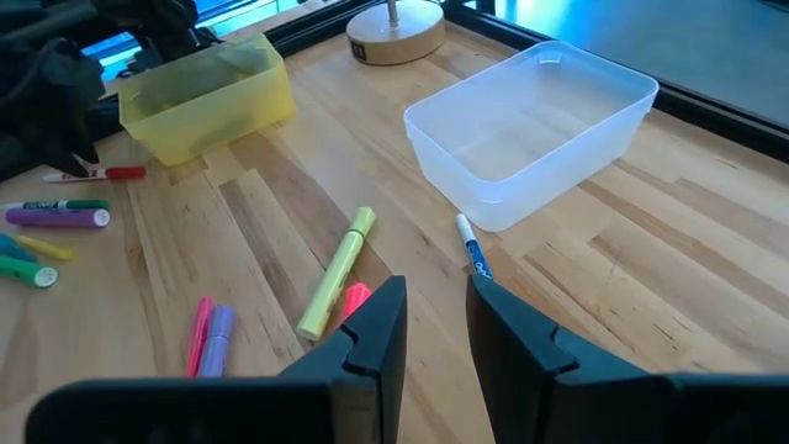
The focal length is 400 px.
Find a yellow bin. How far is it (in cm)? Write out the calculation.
Position in the image: (212, 96)
Edges: (128, 130), (285, 71)
Size in pixels = √((285 − 128)² + (130 − 71)²) = 168 px
True size ≈ 17.9 cm
Distance = focal length × true size ÷ size in pixels = 400 × 17.9 ÷ 168 = 42.6 cm
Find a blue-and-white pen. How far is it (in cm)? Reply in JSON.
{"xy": [475, 257], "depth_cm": 30.8}
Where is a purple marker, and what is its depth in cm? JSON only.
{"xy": [223, 316], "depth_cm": 30.1}
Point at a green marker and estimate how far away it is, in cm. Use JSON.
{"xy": [311, 327], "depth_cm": 28.2}
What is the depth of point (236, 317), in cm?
31.5
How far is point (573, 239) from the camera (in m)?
0.315
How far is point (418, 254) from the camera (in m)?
0.330
